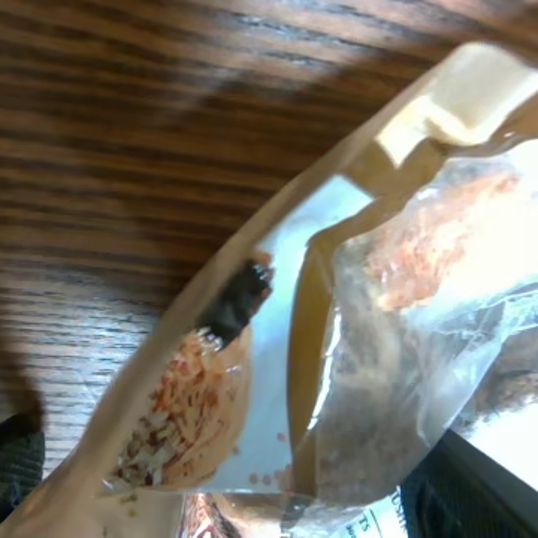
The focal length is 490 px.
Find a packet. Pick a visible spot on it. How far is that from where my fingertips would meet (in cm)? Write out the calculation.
Where the fingertips would meet: at (209, 442), depth ≈ 9.5 cm
Packet: at (477, 218), depth ≈ 7.6 cm
Ahead = object depth − fingertip depth = 7.6 − 9.5 = -1.9 cm
Right of the fingertips ≈ 4.3 cm
Down from the fingertips ≈ -4.2 cm
Total distance = √(ahead² + right² + down²) = √((-1.9)² + 4.3² + (-4.2)²) = 6.3 cm
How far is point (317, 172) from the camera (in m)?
0.08
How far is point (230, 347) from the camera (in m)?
0.07
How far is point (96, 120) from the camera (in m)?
0.07
